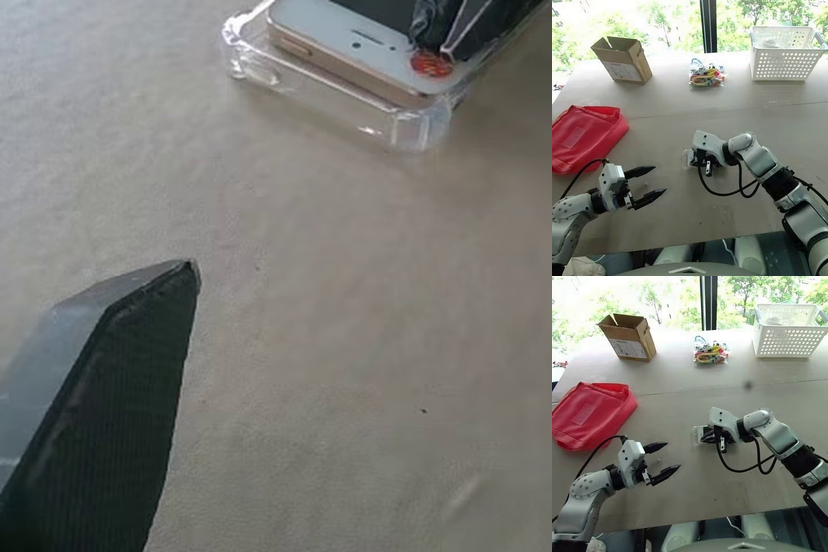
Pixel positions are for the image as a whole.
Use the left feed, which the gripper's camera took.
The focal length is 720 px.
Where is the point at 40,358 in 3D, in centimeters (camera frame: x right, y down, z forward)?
(-2.2, 0.8, 7.3)

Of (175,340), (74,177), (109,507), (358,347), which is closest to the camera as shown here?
(109,507)

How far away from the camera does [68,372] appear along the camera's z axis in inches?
2.78

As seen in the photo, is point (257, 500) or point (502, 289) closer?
point (257, 500)

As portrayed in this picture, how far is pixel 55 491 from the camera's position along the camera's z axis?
0.215 ft

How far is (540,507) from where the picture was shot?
0.338 ft

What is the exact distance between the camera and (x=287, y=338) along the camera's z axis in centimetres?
12.4

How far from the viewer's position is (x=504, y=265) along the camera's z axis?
132 millimetres

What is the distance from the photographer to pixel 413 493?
4.16 inches

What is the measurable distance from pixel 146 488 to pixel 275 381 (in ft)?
0.11

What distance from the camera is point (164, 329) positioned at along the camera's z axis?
9.2 cm

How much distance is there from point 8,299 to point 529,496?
0.302ft

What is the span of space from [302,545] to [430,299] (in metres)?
0.05

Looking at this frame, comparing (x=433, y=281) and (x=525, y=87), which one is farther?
(x=525, y=87)

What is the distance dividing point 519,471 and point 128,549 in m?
0.06

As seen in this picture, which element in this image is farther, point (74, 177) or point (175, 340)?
point (74, 177)

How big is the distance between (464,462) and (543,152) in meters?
0.08

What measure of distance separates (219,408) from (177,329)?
0.02 meters

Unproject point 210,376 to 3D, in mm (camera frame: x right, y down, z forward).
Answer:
(-10, 16, 120)

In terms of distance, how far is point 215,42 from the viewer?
180 mm

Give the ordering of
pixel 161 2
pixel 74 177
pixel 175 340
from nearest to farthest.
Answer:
pixel 175 340 < pixel 74 177 < pixel 161 2

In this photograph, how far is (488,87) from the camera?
17.2 centimetres

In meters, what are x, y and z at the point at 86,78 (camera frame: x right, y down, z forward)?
(-0.043, -0.046, 0.169)
